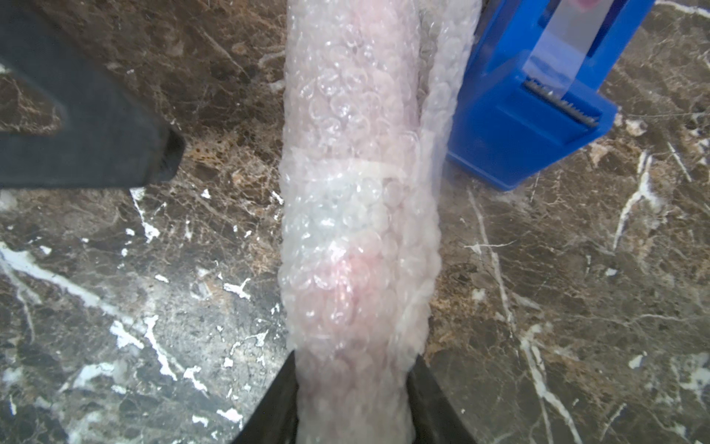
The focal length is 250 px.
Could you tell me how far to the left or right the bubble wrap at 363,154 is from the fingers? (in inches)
0.1 in to the right
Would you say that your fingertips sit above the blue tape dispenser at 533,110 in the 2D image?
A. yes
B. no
B
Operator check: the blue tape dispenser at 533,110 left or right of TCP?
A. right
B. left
A
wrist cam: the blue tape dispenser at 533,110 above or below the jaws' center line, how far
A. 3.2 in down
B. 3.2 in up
B
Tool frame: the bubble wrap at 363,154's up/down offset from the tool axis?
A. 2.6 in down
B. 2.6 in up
B
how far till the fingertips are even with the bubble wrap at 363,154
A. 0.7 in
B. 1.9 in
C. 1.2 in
C
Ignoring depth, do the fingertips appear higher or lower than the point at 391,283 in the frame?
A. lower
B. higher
A
